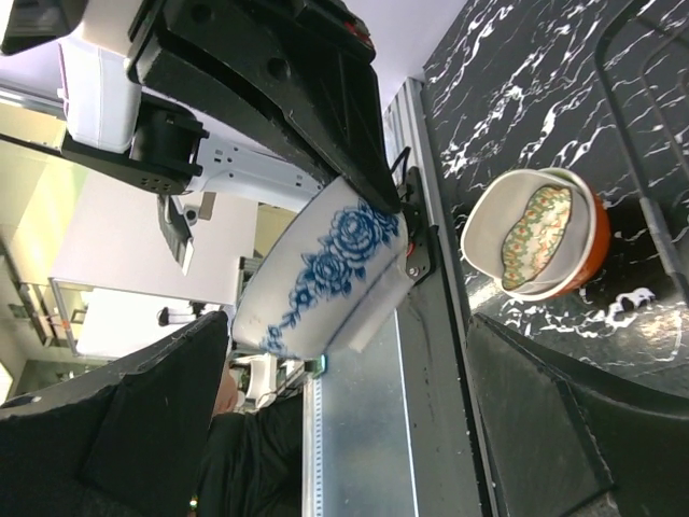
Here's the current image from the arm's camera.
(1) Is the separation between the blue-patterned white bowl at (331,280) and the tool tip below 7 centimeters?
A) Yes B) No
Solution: A
